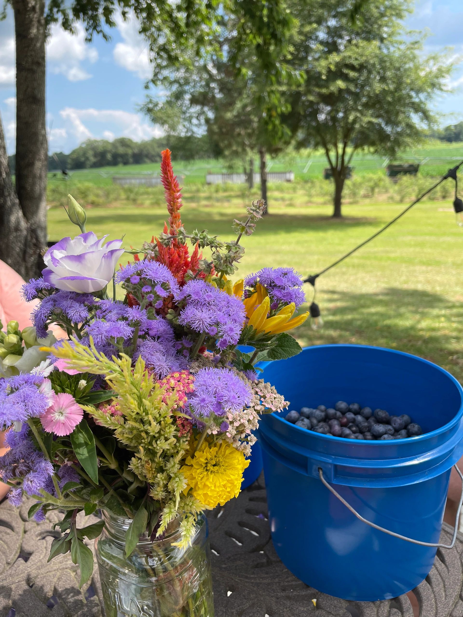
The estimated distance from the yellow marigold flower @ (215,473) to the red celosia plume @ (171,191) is 244 mm.
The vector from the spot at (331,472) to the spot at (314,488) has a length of 41 mm.
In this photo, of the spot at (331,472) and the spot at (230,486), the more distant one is the spot at (331,472).
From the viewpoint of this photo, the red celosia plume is 521 mm away.
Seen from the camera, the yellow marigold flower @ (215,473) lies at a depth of 466 mm.
